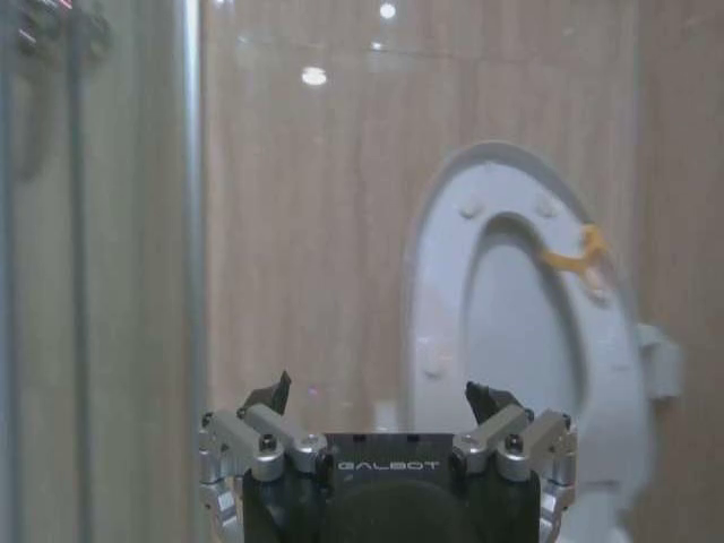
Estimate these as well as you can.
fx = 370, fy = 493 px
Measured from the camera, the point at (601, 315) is 56.9 cm away.
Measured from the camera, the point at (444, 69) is 85.5 cm away.
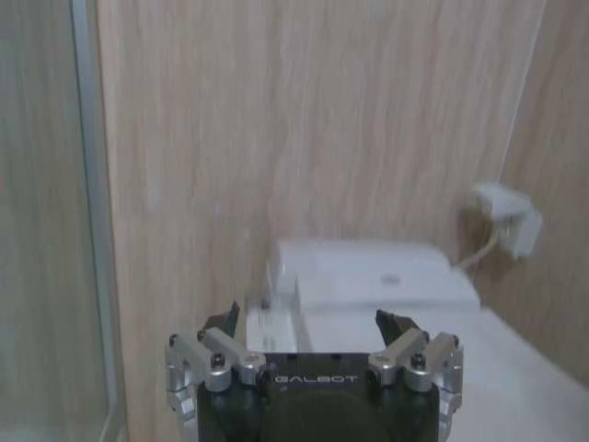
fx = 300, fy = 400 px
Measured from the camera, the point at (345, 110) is 72.5 cm away.
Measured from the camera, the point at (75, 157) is 58.1 cm away.
